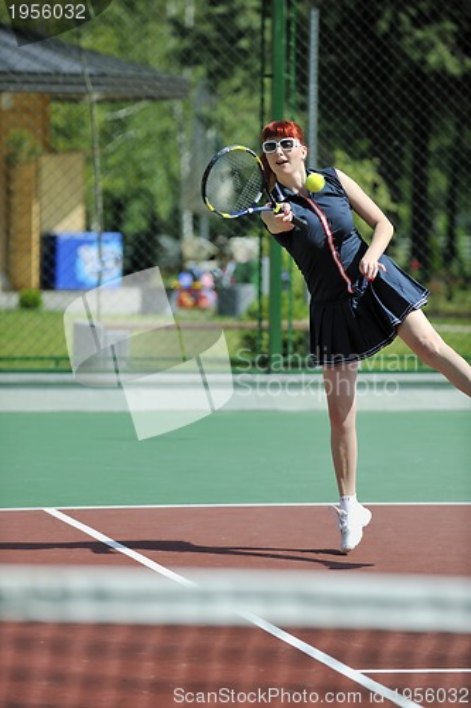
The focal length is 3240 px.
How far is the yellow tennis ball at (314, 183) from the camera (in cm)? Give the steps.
Endpoints: (315, 172), (315, 193)
True size ≈ 8.4 cm
Apparent size = 193 - 172 = 21 px
Depth = focal length × true size / apparent size = 3240 × 8.4 / 21 = 1296.0 cm
